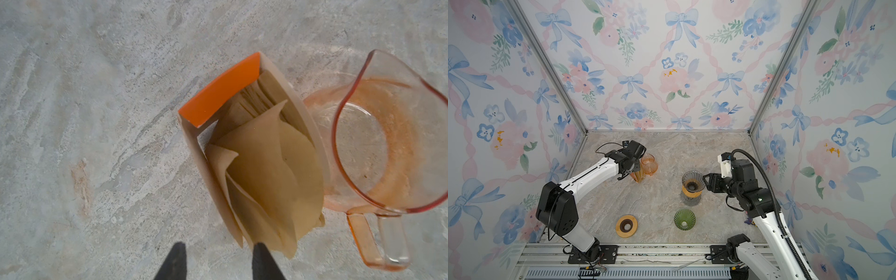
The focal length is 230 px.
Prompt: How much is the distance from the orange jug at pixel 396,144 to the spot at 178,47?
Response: Around 233mm, point to point.

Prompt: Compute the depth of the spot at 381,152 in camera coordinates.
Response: 218mm.

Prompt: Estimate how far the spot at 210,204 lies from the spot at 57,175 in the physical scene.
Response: Around 168mm.

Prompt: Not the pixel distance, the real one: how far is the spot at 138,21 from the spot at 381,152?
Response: Approximately 283mm.

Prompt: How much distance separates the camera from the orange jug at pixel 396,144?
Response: The orange jug at pixel 396,144 sits about 217mm away.

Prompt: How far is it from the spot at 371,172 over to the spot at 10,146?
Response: Straight line: 380mm.

